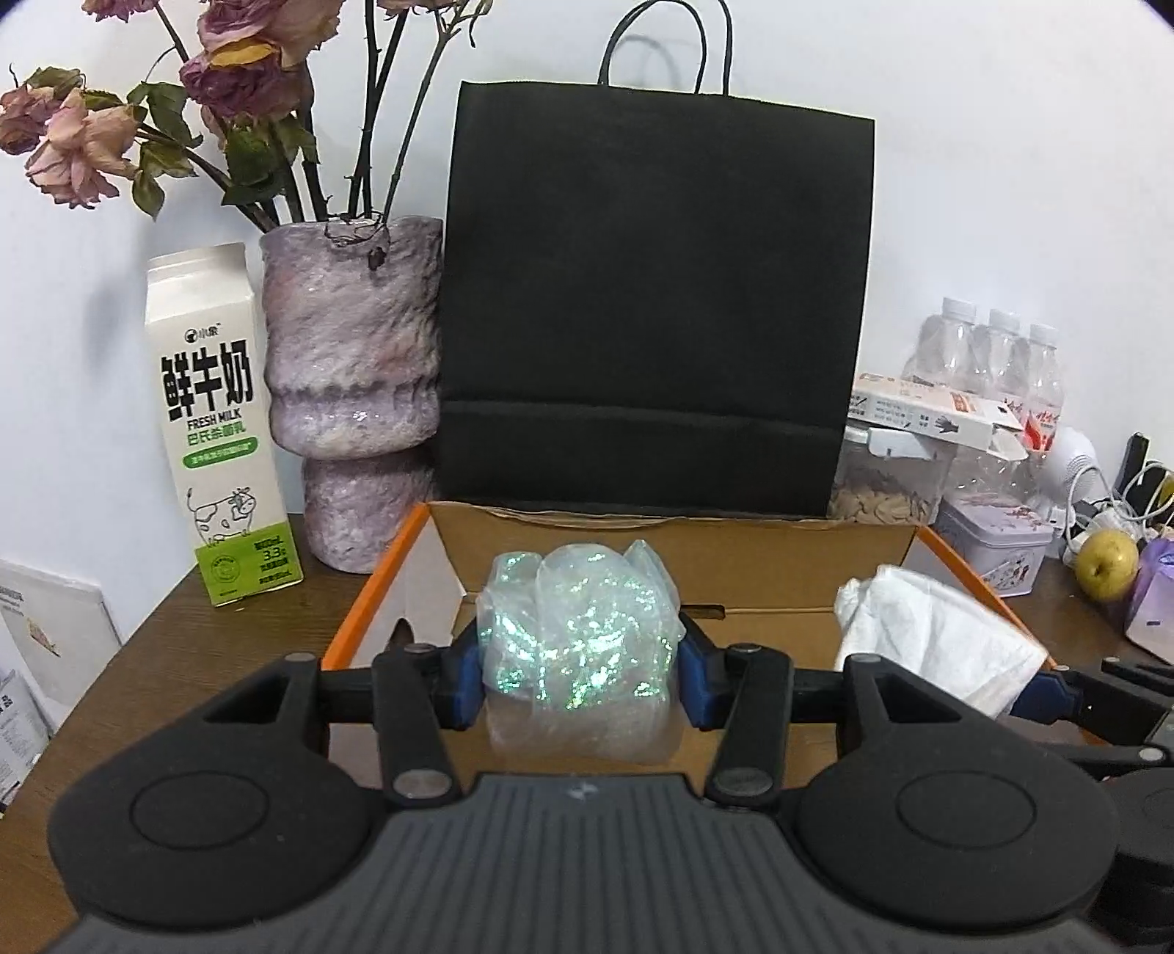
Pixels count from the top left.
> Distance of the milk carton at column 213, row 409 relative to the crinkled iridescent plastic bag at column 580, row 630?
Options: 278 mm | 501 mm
278 mm
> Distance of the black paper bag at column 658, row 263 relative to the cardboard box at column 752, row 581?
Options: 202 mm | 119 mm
202 mm
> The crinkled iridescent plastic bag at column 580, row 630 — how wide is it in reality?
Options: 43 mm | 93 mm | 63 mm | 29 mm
43 mm
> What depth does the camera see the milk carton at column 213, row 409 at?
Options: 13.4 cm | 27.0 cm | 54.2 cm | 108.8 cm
27.0 cm
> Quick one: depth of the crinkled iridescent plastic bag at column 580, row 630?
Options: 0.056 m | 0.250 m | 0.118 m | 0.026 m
0.118 m
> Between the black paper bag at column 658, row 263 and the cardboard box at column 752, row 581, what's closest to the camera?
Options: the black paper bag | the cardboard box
the black paper bag
